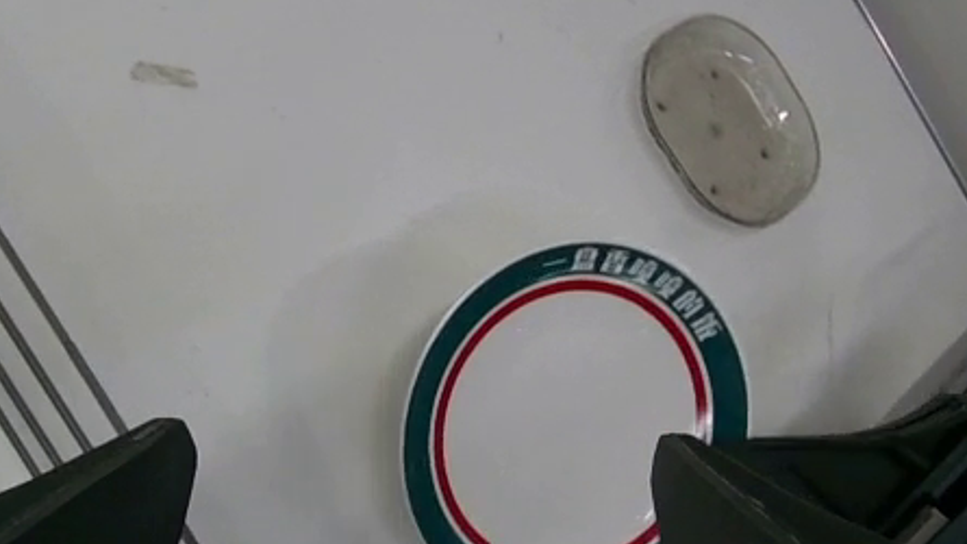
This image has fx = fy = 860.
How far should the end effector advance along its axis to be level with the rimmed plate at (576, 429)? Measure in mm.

180 millimetres

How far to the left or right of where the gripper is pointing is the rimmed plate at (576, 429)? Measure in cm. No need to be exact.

7 centimetres to the right

